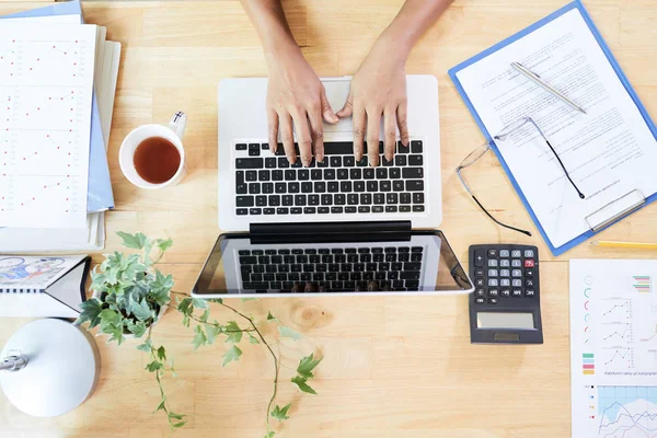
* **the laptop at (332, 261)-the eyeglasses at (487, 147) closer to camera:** laptop
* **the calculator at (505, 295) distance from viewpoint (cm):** 85.6
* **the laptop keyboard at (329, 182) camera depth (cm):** 85.5
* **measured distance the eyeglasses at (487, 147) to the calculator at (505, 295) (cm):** 22.2
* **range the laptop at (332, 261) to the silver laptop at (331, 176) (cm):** 14.3
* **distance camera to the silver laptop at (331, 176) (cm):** 85.5
